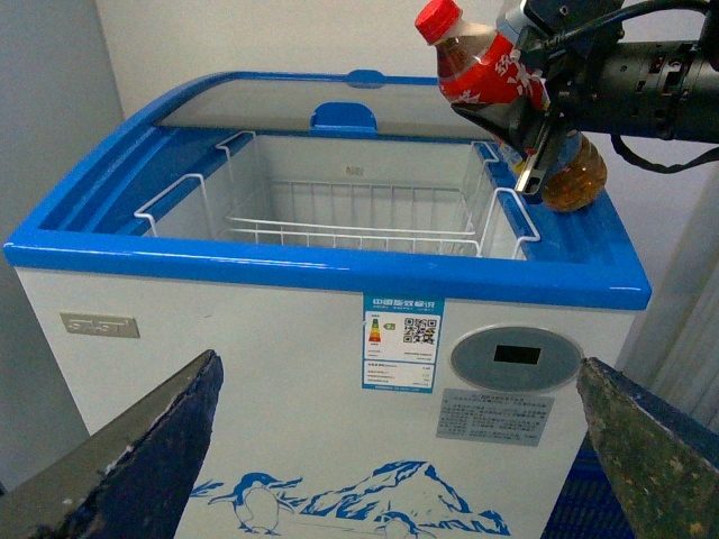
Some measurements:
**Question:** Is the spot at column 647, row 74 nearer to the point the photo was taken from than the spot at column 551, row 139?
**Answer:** yes

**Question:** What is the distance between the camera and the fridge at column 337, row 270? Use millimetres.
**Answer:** Depth: 342 millimetres.

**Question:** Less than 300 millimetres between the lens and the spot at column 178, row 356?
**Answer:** no

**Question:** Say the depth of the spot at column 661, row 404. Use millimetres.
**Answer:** 82 millimetres, roughly.

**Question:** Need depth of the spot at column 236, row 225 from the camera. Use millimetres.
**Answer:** I'd say 694 millimetres.

